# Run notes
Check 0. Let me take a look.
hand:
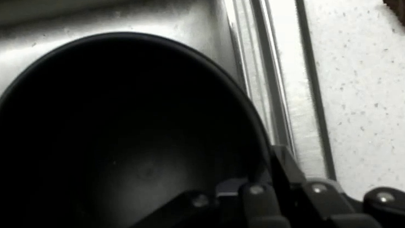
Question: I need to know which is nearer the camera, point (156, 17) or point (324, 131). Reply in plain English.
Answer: Point (324, 131), I think.

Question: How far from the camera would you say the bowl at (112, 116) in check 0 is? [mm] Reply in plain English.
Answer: It's 212 millimetres away.

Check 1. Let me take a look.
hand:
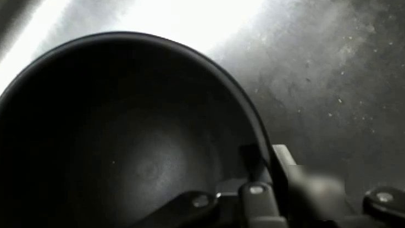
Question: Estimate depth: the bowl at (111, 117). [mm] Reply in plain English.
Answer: Estimated at 217 millimetres.

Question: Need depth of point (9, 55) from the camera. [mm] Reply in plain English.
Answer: Roughly 218 millimetres.

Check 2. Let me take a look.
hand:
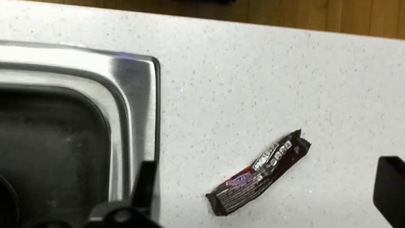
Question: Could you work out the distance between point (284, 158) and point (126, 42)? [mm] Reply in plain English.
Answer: Estimated: 211 millimetres.

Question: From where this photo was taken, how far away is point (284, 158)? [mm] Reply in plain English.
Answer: The depth is 448 millimetres.

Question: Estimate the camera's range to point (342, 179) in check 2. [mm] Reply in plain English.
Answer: Roughly 478 millimetres from the viewpoint.

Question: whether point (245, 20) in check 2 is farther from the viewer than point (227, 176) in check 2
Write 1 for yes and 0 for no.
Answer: 1

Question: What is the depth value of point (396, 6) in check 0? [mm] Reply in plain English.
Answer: Looks like 291 millimetres.

